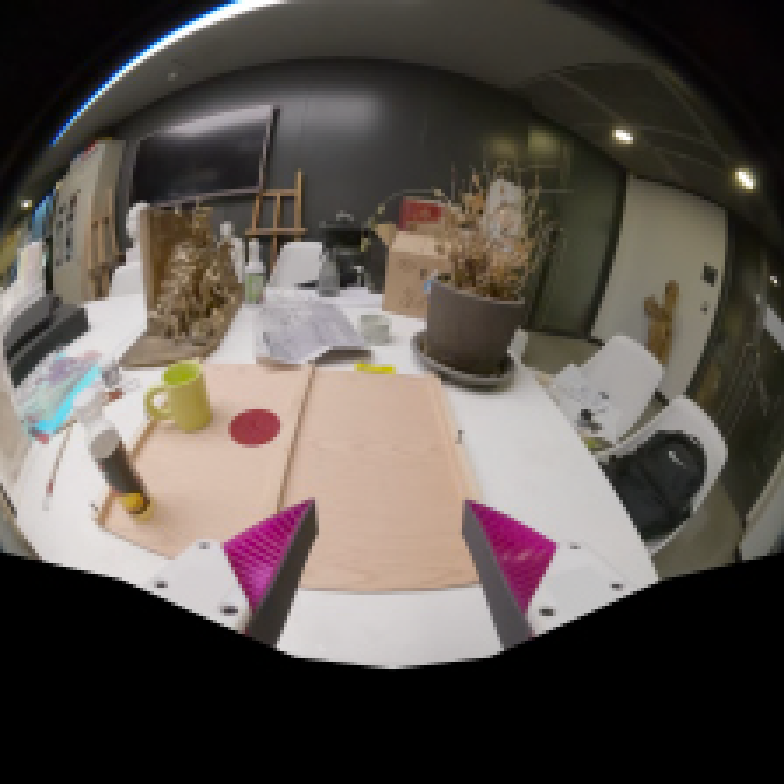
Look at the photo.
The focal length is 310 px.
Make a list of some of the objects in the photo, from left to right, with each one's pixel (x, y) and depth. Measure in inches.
- yellow-green mug: [183, 383], 17.3 in
- bronze figure sculpture: [194, 292], 26.1 in
- wooden board: [201, 484], 14.0 in
- red round coaster: [253, 428], 18.3 in
- wooden easel: [278, 232], 85.2 in
- newspaper: [285, 330], 30.4 in
- white chair: [295, 264], 67.0 in
- wooden board: [379, 456], 18.3 in
- cardboard box: [411, 257], 35.1 in
- newspaper: [586, 404], 45.3 in
- white chair: [624, 372], 45.0 in

